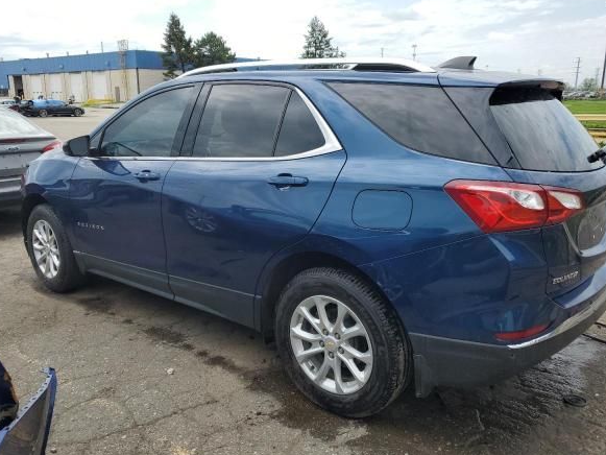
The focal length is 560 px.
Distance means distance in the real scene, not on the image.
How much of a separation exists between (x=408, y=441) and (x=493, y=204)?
4.05ft

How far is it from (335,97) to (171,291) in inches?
68.0

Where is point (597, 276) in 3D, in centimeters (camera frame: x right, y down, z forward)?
(147, 24, 282)

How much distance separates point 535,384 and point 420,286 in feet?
4.25

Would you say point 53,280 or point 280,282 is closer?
point 280,282

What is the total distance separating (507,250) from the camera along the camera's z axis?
2.34m

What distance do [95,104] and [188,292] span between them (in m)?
67.7

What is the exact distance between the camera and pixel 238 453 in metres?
2.65

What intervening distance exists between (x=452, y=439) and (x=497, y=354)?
61 centimetres

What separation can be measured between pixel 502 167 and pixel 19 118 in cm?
701

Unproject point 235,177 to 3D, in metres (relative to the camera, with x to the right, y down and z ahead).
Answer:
(-0.39, -0.28, 3.22)

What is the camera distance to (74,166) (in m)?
4.40

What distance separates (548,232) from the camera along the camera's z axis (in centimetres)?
238

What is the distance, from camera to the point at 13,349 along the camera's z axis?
3.77 meters

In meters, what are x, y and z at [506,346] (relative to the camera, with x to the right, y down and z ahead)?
(0.87, 0.51, 2.39)

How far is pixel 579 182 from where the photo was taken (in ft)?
8.48

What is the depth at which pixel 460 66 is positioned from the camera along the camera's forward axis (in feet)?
10.8

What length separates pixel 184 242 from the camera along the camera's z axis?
353 centimetres

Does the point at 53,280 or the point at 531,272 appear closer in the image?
the point at 531,272

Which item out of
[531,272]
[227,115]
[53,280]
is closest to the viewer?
[531,272]

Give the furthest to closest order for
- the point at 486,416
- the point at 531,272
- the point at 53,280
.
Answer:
the point at 53,280
the point at 486,416
the point at 531,272

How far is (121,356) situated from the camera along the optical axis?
366 cm

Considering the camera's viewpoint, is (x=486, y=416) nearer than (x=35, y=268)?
Yes
